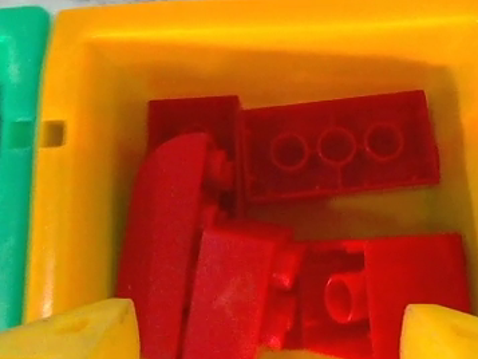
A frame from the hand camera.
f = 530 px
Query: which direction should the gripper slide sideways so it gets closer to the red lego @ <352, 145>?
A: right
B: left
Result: A
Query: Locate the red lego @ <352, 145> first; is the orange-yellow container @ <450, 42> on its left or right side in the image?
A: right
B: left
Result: A
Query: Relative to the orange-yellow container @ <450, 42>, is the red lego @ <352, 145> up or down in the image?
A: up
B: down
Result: B
